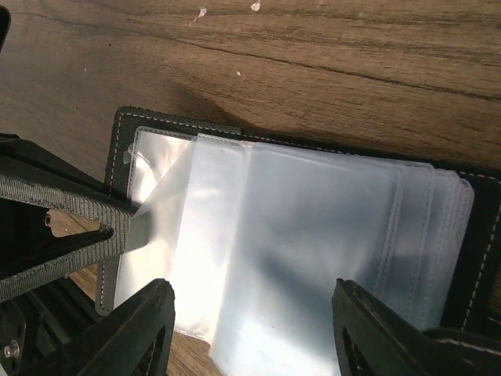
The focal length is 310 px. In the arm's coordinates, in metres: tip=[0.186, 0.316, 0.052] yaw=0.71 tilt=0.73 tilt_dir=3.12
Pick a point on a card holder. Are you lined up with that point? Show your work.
Card holder: at (466, 312)
Where the gripper would land if it went straight down: (283, 283)
Offset right in the image ≈ 0.055 m
Offset up in the image ≈ -0.005 m
Image right, in the arm's axes = (cos(yaw), sin(yaw)) = (cos(0.71), sin(0.71)) = (0.758, 0.652)
Image up, in the arm's axes = (-sin(yaw), cos(yaw)) = (-0.652, 0.758)
Move = offset right × image right + offset up × image up = 0.055 × (0.758, 0.652) + (-0.005) × (-0.652, 0.758) = (0.045, 0.032) m
Goal = tip + move = (0.186, 0.316) + (0.045, 0.032) = (0.231, 0.348) m
Distance to move = √(0.045² + 0.032²) = 0.055 m
Lined up (within 0.02 m)? 0.055 ≥ 0.02, so no
